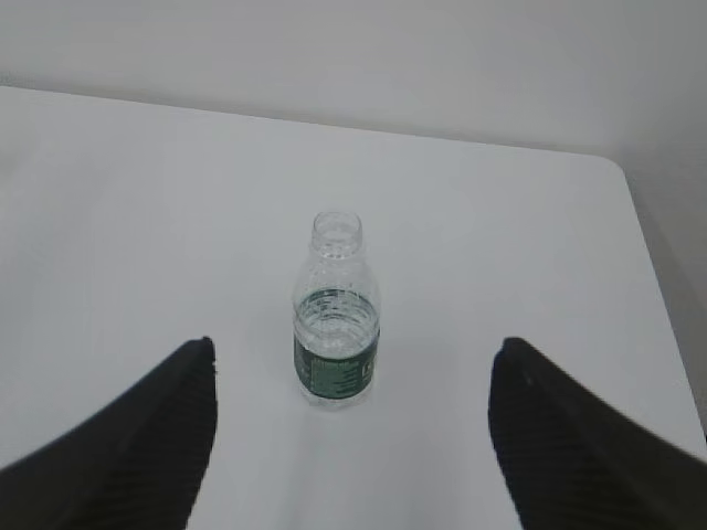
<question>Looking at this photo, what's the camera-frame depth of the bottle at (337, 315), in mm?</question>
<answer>345 mm.</answer>
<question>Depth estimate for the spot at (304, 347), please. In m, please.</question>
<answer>0.365 m.</answer>
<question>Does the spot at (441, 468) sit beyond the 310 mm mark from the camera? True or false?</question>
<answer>True.</answer>
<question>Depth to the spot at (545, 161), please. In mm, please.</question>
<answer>644 mm.</answer>
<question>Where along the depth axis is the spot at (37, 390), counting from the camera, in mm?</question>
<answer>421 mm.</answer>
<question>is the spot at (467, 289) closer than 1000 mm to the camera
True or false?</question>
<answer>True.</answer>
